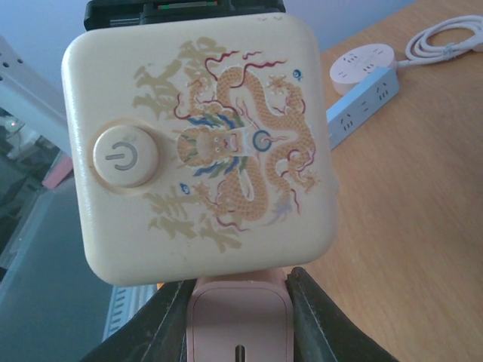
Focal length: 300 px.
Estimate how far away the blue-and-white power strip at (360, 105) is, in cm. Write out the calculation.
True size ~ 4.8 cm
Endpoints: (349, 92), (370, 116)
Apparent size = sqrt((370 - 349)**2 + (116 - 92)**2) = 32 px
Distance from the camera = focal length * true size / apparent size = 300 * 4.8 / 32 = 45.0 cm
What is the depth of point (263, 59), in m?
0.062
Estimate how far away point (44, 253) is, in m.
0.669
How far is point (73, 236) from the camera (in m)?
0.648
